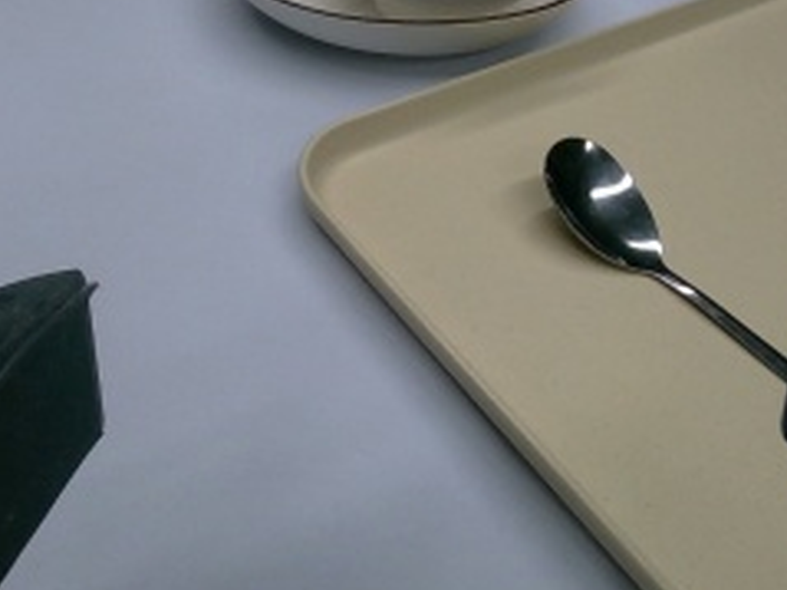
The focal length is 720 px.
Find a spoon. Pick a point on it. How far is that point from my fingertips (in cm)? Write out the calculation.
Where the fingertips would meet: pixel (430, 311), depth: about 11.4 cm
Spoon: pixel (594, 189), depth: about 23.7 cm
Forward = object depth - fingertip depth = 23.7 - 11.4 = 12.3 cm
Right of the fingertips: about 6.5 cm
Down from the fingertips: about -3.2 cm
Distance = sqrt(forward^2 + right^2 + down^2) = sqrt(12.3^2 + 6.5^2 + (-3.2)^2) = 14.3 cm
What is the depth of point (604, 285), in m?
0.228
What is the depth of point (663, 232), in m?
0.246
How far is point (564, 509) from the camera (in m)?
0.177
